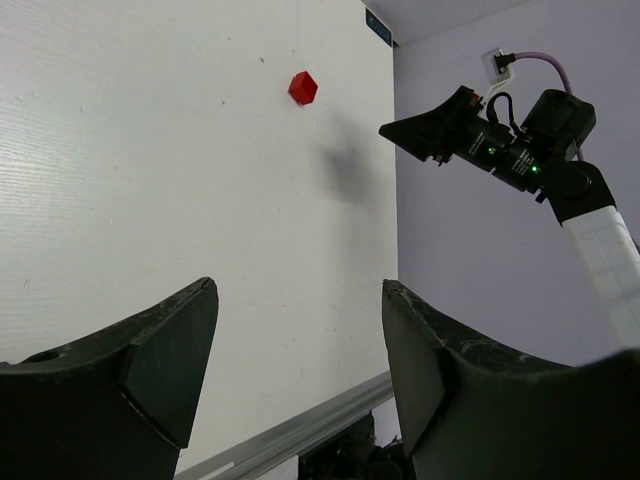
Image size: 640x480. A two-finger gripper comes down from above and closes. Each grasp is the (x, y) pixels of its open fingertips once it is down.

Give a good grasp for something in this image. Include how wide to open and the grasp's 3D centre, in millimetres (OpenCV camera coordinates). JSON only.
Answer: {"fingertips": [[287, 68], [312, 109]], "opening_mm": 71, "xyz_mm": [-17, -221, 563]}

